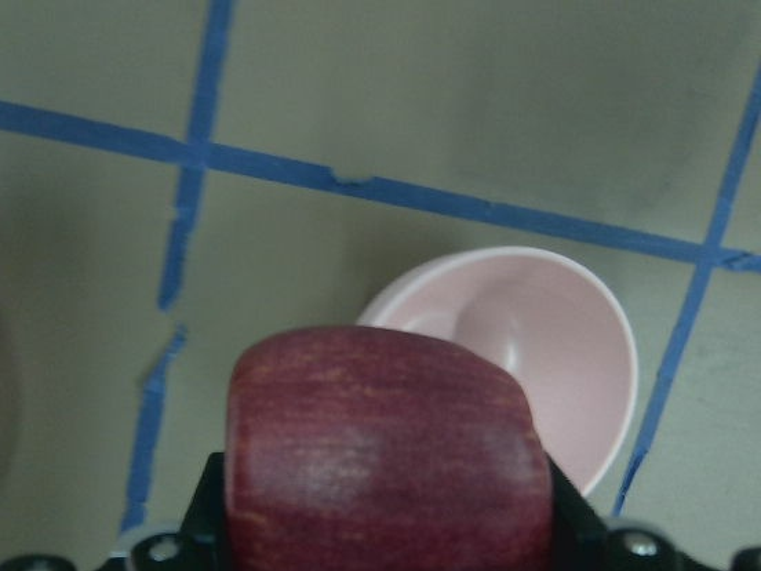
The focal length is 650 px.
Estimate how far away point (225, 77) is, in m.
0.243
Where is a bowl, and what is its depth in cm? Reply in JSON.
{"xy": [523, 306], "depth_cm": 27.9}
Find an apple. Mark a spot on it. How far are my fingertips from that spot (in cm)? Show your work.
Where the fingertips would meet: pixel (377, 485), depth ≈ 15.9 cm
Apple: pixel (389, 490), depth ≈ 11.8 cm
Forward = object depth - fingertip depth = 11.8 - 15.9 = -4.1 cm
Right of the fingertips ≈ -0.1 cm
Down from the fingertips ≈ -0.9 cm
Straight-line distance = √(forward² + right² + down²) = √((-4.1)² + (-0.1)² + (-0.9)²) = 4.2 cm
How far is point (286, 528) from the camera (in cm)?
11.8
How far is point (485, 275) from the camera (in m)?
0.261
